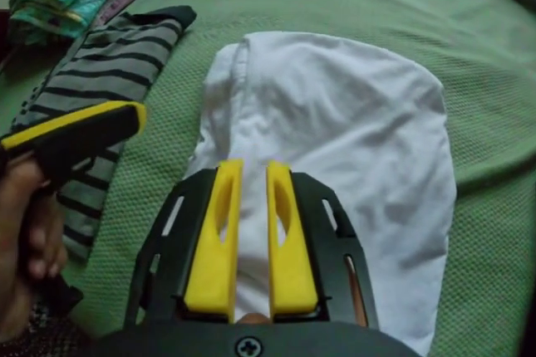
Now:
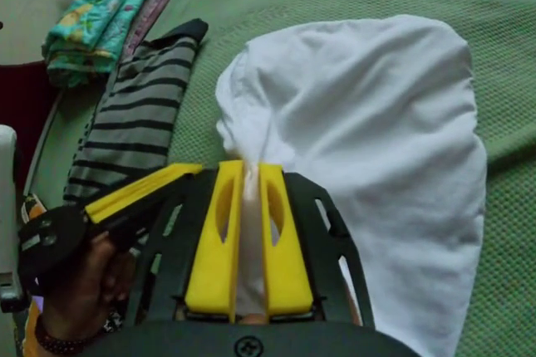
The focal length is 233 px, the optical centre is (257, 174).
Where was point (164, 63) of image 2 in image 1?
[144, 39]
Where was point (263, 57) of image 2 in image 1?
[262, 55]
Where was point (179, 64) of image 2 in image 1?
[160, 44]
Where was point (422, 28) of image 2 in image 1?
[408, 65]
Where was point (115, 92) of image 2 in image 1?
[78, 57]
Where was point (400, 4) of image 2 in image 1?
[386, 44]
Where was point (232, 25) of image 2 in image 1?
[220, 22]
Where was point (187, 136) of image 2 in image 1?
[154, 119]
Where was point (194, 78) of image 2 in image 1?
[171, 63]
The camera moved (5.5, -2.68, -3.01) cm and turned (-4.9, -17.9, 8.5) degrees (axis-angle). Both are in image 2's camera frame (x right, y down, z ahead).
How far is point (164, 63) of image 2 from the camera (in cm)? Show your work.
In image 1: (144, 39)
Lens distortion: too large to triangulate
Estimated depth: about 36.8 cm
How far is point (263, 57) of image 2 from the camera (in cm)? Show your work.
In image 1: (262, 55)
Lens distortion: too large to triangulate
Estimated depth: about 26.8 cm
